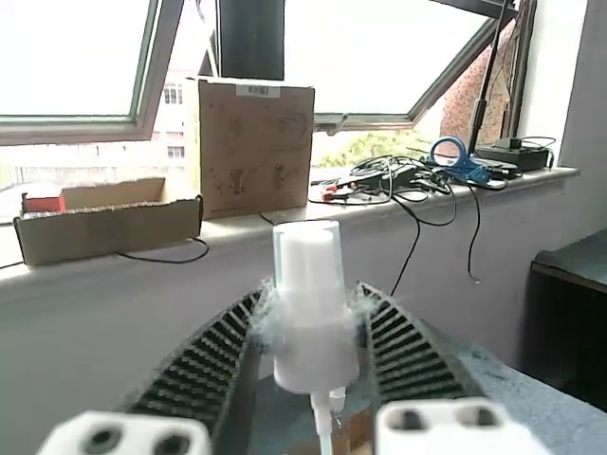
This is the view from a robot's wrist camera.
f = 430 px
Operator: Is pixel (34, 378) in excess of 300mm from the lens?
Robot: Yes
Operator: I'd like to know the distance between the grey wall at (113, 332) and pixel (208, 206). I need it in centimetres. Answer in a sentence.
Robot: Measured point to point, the grey wall at (113, 332) and pixel (208, 206) are 20.1cm apart.
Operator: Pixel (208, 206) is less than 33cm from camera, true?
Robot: No
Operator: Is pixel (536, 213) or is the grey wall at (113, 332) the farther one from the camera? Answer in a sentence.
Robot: Checking pixel (536, 213) against the grey wall at (113, 332), the farther from the camera turns out to be pixel (536, 213).
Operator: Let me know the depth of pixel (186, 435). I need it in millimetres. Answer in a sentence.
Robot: Relative to the camera, pixel (186, 435) sits at a depth of 74mm.
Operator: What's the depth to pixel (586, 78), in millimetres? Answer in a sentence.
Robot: Seen from the camera, pixel (586, 78) lies at a depth of 1162mm.
